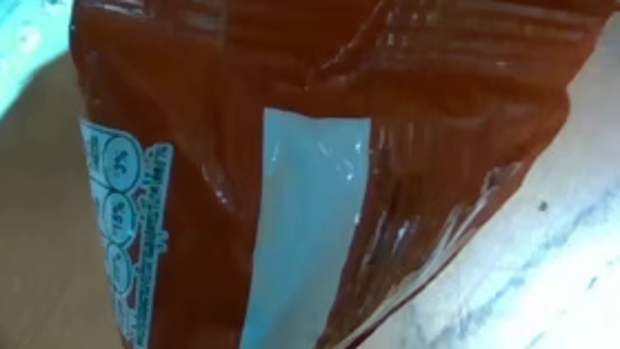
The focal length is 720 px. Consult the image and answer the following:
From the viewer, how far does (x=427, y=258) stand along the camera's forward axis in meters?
0.078

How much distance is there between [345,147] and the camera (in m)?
0.073

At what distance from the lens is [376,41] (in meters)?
0.075

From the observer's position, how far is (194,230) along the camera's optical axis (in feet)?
0.229

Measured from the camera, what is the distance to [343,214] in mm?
73

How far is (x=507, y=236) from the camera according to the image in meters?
0.284

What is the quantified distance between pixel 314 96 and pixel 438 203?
0.017 metres

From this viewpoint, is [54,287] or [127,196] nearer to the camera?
[127,196]

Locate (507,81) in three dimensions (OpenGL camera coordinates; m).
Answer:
(0.020, 0.009, -0.080)

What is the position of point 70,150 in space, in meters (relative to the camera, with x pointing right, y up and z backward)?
(-0.103, 0.011, -0.299)

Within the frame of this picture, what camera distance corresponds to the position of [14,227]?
309 millimetres

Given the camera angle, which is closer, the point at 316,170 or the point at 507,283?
the point at 316,170

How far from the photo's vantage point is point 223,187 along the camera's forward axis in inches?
2.75

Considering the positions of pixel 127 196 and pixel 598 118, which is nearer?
pixel 127 196

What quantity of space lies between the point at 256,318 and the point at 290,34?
28 millimetres

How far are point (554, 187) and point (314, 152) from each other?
0.224 metres
